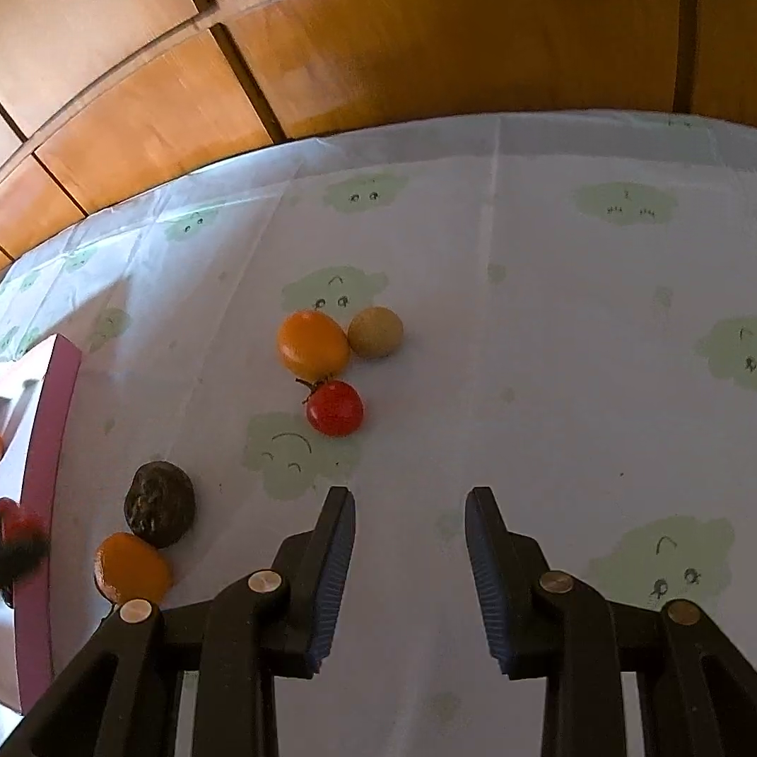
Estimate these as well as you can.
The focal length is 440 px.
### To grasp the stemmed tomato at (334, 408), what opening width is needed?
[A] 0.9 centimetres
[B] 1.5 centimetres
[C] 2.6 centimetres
[C]

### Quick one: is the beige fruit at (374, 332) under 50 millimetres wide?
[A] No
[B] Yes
[B]

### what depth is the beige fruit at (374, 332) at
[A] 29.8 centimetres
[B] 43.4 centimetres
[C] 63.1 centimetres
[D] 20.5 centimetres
[D]

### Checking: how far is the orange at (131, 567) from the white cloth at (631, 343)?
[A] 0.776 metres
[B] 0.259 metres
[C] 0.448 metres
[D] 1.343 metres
[B]

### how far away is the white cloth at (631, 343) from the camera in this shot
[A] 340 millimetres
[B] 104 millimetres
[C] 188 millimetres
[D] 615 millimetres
[C]

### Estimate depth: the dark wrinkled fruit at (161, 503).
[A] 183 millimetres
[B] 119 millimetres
[A]

